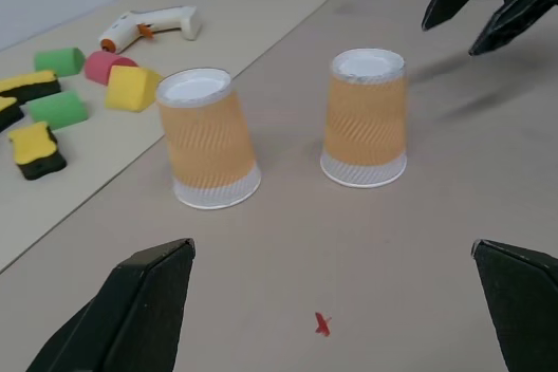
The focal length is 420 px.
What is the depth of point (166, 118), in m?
0.290
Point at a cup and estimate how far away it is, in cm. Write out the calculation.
Location: (217, 173)
Endpoints: (196, 69), (221, 207)
Size in pixels = sqrt((221 - 196)**2 + (207 - 69)**2) = 140 px
Real size ~ 10.1 cm
Depth = focal length * real size / size in pixels = 420 * 10.1 / 140 = 30.3 cm
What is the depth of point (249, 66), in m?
0.509
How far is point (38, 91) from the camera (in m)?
0.475
